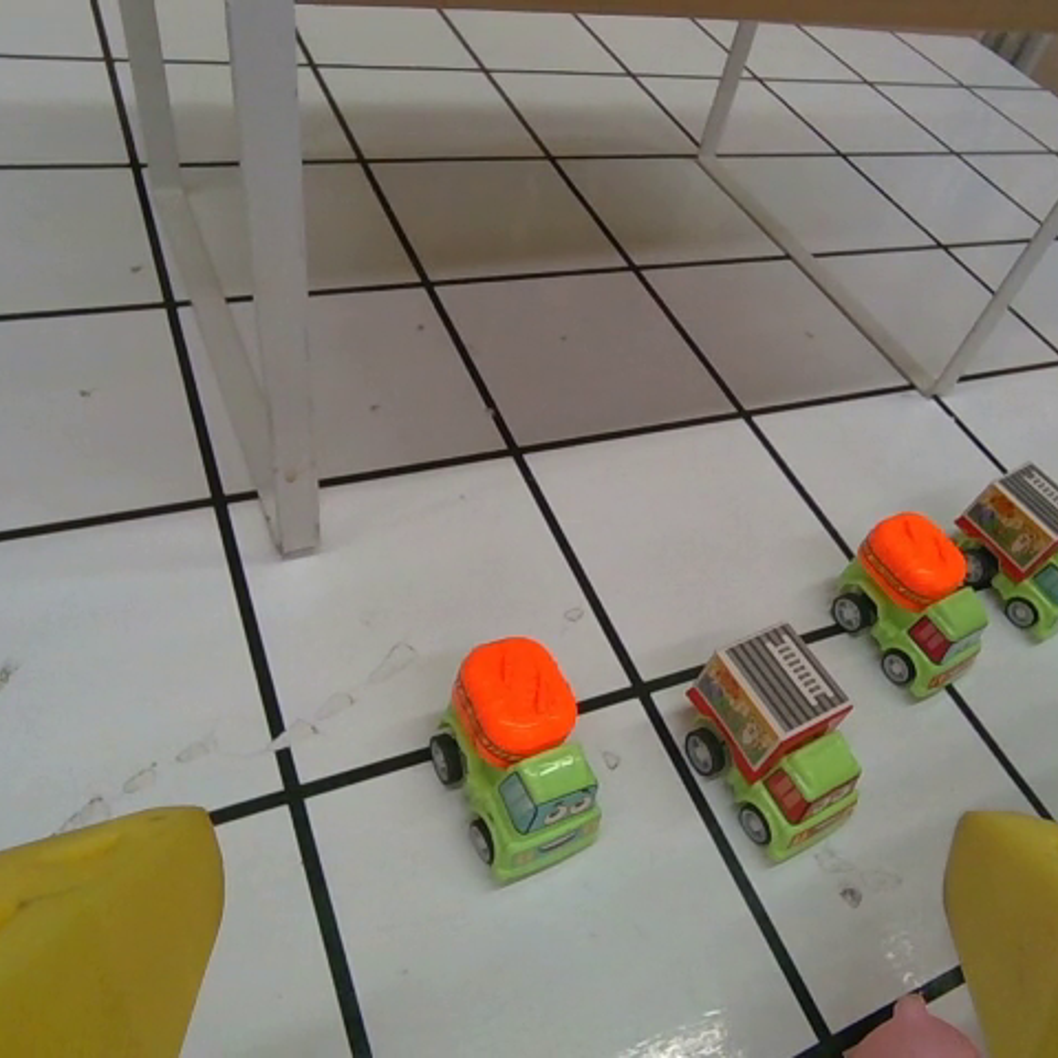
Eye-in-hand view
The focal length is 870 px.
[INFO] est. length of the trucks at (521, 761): 56 millimetres.
